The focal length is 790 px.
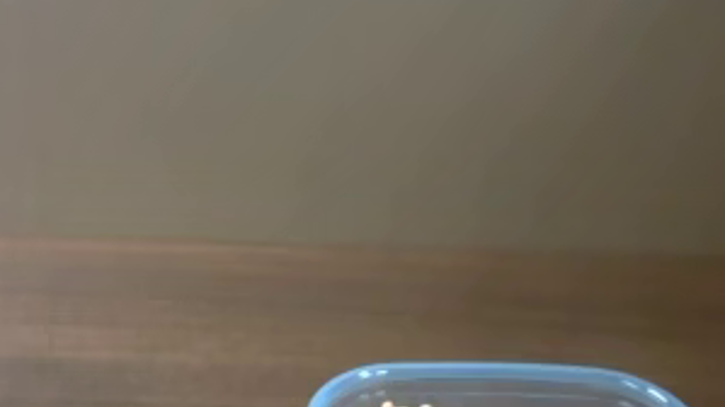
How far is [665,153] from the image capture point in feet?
2.03

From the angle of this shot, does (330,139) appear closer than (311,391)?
No

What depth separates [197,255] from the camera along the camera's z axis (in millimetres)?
610

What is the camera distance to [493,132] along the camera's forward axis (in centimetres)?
60.9

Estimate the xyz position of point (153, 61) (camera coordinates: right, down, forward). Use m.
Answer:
(-0.153, -0.103, 0.584)

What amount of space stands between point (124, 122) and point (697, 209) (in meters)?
0.46

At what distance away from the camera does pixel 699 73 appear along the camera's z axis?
595 millimetres

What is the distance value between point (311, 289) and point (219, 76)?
0.17 meters

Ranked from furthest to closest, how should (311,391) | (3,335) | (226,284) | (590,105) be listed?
(590,105)
(226,284)
(3,335)
(311,391)

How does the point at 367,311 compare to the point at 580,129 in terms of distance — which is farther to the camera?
the point at 580,129

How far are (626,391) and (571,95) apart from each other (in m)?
0.32

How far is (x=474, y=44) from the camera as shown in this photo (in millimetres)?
585

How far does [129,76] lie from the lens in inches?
23.14

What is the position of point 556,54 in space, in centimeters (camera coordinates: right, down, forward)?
(14.2, -10.8, 58.9)

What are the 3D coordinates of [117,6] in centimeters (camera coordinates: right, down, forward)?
(-17.4, -13.9, 57.0)

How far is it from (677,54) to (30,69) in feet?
1.56

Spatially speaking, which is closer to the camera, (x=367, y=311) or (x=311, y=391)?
(x=311, y=391)

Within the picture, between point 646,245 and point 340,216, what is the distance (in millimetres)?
252

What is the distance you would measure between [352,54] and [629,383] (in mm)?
337

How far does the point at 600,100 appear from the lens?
0.60 m

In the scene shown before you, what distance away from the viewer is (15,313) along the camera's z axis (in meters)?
0.51

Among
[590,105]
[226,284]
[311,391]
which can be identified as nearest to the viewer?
[311,391]

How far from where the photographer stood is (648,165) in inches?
24.43
